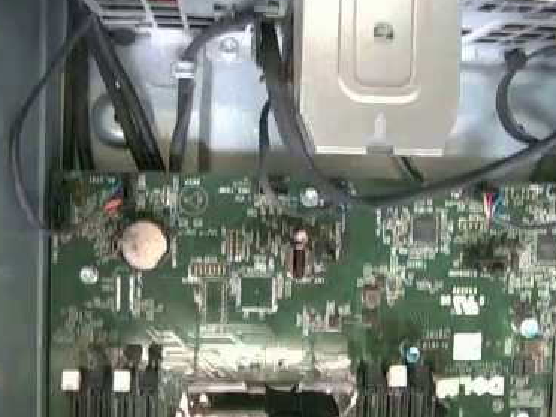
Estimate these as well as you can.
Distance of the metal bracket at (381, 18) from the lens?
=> Relative to the camera, the metal bracket at (381, 18) sits at a depth of 17.7 cm.
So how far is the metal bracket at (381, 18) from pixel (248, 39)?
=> Pixel (248, 39) lies at a distance from the metal bracket at (381, 18) of about 10.0 cm.
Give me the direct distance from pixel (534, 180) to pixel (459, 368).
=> The straight-line distance between pixel (534, 180) and pixel (459, 368) is 9.5 cm.
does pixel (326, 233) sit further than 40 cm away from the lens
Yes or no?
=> No
